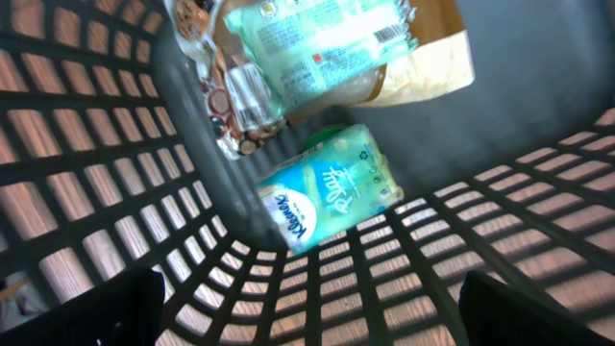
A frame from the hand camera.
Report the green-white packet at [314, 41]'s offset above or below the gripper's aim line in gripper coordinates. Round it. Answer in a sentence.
The gripper's vertical error to the green-white packet at [314, 41], expressed in its own frame, is 6 cm up.

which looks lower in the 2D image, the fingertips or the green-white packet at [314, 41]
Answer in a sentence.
In the 2D image, the fingertips appear lower than the green-white packet at [314, 41].

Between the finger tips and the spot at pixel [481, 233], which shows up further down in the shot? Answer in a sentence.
In the shot, the finger tips appear further down.

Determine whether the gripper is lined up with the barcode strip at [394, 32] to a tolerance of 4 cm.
no

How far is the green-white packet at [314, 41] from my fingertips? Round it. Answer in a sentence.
From the fingertips, the distance to the green-white packet at [314, 41] comes to 18 cm.

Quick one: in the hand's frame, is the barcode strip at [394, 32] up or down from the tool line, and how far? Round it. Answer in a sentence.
In the gripper's frame, the vertical correction needed to align with the barcode strip at [394, 32] is 6 cm up.

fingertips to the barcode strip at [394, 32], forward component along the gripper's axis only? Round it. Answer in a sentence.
Along the gripper's pointing direction, the barcode strip at [394, 32] lies ahead of the fingertips by 18 cm.

